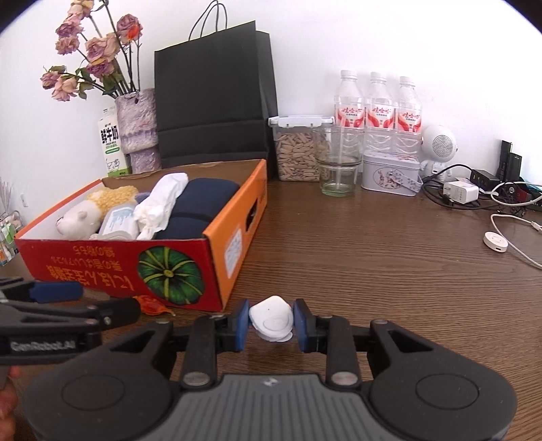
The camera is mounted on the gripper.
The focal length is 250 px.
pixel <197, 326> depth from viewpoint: 0.084 m
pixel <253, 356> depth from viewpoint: 0.161 m
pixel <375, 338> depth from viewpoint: 0.078 m
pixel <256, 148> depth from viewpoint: 0.447 m
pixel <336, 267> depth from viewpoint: 0.238 m
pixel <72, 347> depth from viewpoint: 0.089 m
